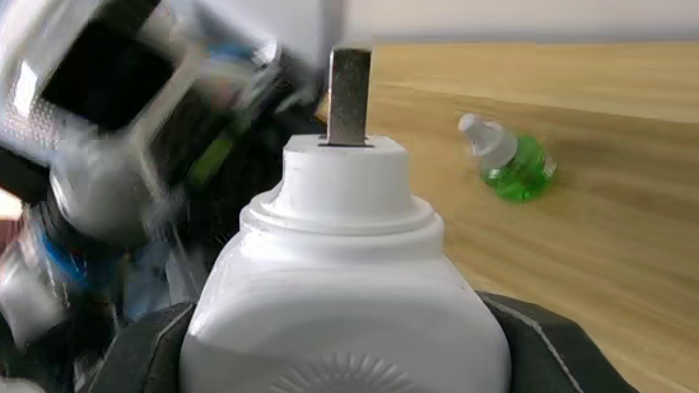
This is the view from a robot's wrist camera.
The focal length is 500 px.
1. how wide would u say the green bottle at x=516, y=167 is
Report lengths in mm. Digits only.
38
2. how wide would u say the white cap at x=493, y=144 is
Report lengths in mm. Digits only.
25
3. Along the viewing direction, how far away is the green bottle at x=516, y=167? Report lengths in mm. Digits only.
344
